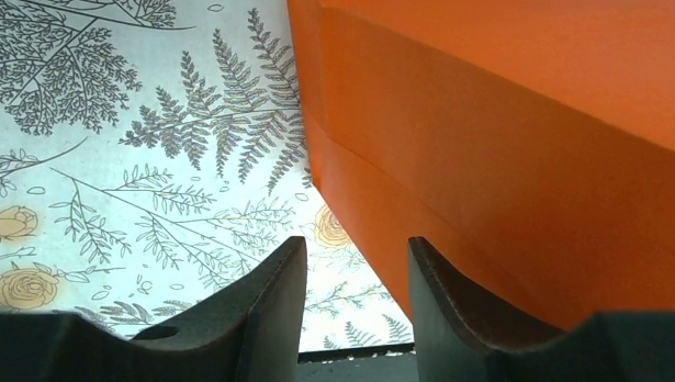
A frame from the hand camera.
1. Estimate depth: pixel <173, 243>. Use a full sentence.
The scene depth at pixel <173, 243> is 26.9 centimeters.
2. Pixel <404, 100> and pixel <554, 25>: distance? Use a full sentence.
The 3D distance between pixel <404, 100> and pixel <554, 25> comes to 4.7 centimeters.
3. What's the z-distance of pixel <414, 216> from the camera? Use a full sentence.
The scene depth at pixel <414, 216> is 15.6 centimeters.
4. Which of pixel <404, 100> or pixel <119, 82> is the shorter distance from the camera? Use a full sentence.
In this photo, of pixel <404, 100> and pixel <119, 82>, the one closer to the camera is pixel <404, 100>.
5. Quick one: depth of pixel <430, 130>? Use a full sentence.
Along the camera's viewing axis, pixel <430, 130> is 13.3 centimeters out.
